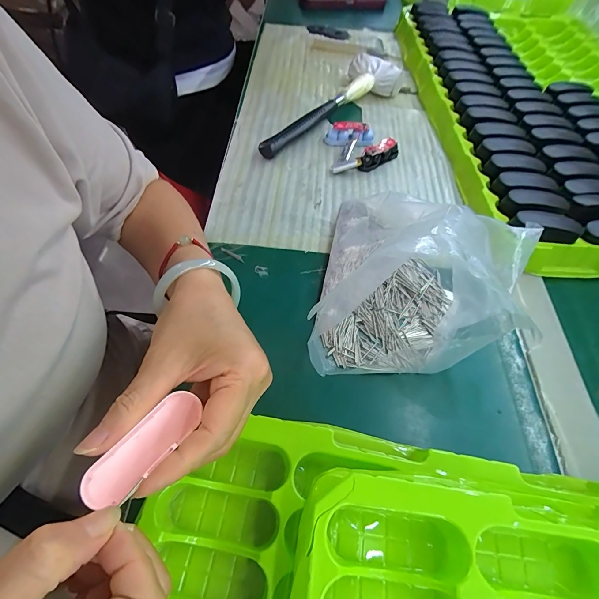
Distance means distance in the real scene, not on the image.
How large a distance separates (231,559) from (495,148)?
0.458m

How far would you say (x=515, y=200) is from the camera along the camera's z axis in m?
0.347

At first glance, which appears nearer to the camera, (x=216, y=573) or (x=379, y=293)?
(x=216, y=573)

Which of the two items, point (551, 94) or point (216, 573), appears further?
point (551, 94)

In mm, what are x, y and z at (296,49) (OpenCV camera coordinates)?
(-7, -414, 593)

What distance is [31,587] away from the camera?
111 mm

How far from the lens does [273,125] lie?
1.499 feet

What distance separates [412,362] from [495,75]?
474mm

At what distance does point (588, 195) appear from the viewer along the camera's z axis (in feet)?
1.191

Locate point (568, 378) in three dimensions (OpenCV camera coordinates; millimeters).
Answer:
(225, 67, 285)

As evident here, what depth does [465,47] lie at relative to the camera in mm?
549

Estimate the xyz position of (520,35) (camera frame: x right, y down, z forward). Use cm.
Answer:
(39.5, -47.2, 65.1)

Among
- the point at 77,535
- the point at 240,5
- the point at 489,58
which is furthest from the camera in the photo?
the point at 240,5

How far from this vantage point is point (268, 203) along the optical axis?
37.7 centimetres

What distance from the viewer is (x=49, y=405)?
236 mm

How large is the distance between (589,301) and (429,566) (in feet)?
0.995

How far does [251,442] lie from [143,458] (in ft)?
0.249

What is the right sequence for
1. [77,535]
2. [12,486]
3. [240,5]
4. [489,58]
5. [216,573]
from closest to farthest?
[77,535] → [216,573] → [12,486] → [489,58] → [240,5]

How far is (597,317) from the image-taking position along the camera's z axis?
330 mm

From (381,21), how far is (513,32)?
239mm

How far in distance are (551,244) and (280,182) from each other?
0.283 meters

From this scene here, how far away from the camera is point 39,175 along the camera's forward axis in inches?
7.65

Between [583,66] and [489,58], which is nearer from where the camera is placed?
[489,58]
